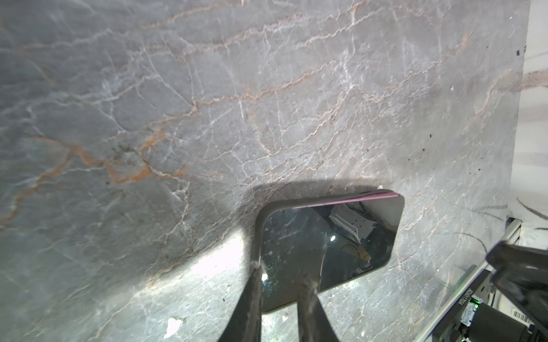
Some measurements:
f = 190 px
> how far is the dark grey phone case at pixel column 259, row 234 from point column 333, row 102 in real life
106 millimetres
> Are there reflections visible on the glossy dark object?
Yes, reflections are visible on its glossy face.
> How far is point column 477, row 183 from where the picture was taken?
309 millimetres
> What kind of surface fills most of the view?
A grey, marble-patterned surface with veins
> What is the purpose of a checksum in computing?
A checksum is used to detect errors in data that has been stored or transmitted.
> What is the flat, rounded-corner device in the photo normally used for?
Calls, messages and apps
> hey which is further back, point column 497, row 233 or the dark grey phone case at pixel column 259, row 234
point column 497, row 233
